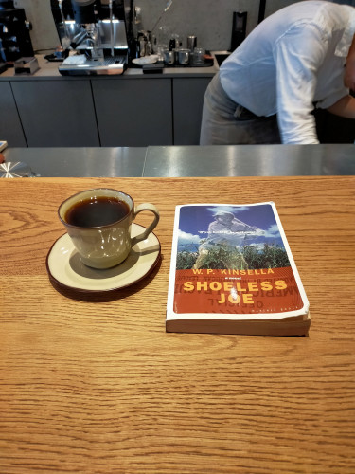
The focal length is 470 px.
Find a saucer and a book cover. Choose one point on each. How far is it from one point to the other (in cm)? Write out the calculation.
Saucer: at (100, 278), depth ≈ 53.8 cm
Book cover: at (234, 272), depth ≈ 52.9 cm
Gap across the image ≈ 15.3 cm
Depth gap = 53.8 - 52.9 = 0.9 cm
Total distance = sqrt(gap across the image^2 + depth gap^2) = sqrt(15.3^2 + 0.9^2) = 15.3 cm
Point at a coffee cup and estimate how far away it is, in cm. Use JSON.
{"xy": [103, 225], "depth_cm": 53.6}
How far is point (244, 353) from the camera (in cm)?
46.7
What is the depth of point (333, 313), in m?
0.501
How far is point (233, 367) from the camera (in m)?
0.455
